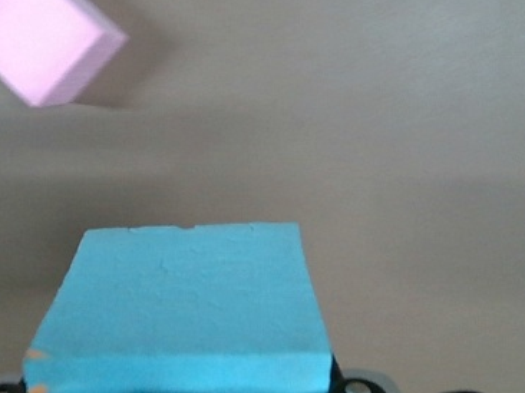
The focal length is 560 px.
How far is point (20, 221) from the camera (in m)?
0.385
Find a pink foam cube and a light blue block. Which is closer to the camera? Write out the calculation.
Pink foam cube: at (39, 35), depth ~ 30.7 cm
Light blue block: at (178, 357), depth ~ 10.7 cm
Depths: 10.7 < 30.7
Closer: light blue block
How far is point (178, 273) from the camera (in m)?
0.136
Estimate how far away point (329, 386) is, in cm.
11.5
